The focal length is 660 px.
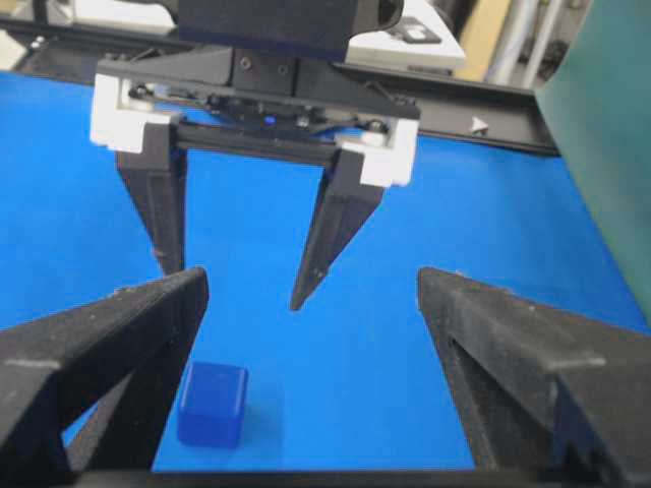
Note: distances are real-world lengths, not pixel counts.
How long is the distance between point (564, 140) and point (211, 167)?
450 millimetres

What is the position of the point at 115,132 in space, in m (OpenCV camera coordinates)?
(-0.077, -0.045, 0.248)

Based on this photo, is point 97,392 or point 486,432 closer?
point 97,392

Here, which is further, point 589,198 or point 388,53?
point 388,53

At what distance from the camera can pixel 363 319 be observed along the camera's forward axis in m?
0.545

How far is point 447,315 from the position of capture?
13.6cm

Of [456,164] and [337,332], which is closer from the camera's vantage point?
[337,332]

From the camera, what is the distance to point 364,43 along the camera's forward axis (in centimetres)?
116.6

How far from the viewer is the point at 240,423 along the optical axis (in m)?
0.413

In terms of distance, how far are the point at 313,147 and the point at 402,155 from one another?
0.035 metres

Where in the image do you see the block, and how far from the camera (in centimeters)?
(212,404), 40.8 centimeters

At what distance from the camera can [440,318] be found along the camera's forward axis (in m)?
0.140

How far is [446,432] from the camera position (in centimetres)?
47.0

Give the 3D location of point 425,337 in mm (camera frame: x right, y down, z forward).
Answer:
(86, 69, 542)

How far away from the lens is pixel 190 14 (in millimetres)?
203

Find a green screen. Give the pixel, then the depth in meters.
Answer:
[600,121], 0.766 meters

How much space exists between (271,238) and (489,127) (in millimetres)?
402

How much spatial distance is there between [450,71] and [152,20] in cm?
59.9

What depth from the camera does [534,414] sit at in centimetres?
9.5

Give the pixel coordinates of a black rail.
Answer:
[487, 113]
